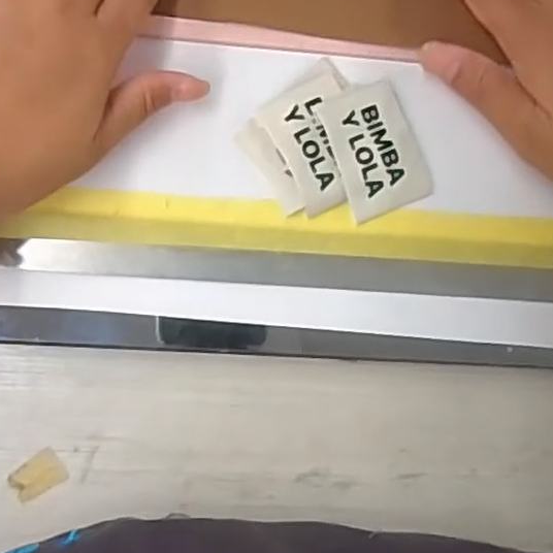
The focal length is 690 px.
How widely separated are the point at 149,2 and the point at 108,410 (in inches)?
7.34

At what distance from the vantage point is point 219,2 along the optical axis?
1.075ft

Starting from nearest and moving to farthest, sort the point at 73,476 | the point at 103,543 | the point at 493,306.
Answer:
the point at 103,543 < the point at 73,476 < the point at 493,306

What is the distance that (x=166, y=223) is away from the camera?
1.047 feet

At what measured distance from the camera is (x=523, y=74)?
315 mm

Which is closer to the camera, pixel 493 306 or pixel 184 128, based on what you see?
pixel 184 128

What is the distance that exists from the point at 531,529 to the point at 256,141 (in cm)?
23.5

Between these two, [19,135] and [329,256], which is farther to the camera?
[329,256]

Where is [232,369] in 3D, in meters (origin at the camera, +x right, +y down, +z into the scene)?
(-0.022, 0.046, 0.338)

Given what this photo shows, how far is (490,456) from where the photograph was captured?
353 millimetres

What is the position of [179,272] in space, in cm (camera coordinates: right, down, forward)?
(-4.6, -0.1, 32.2)

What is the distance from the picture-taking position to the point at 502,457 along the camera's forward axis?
35.3 centimetres

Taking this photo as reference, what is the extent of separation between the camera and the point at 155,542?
25.1cm

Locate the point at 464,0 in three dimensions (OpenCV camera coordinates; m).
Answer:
(0.086, -0.127, 0.330)

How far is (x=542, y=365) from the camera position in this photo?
35.7 centimetres

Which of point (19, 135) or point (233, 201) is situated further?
point (233, 201)

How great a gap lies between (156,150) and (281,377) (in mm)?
124

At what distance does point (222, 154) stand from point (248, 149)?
12 millimetres

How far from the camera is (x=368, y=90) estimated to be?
1.080 ft

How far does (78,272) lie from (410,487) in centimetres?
19.1

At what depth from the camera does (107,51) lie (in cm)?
28.1

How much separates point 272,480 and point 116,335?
10.4 cm

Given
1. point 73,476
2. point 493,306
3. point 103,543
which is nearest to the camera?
point 103,543
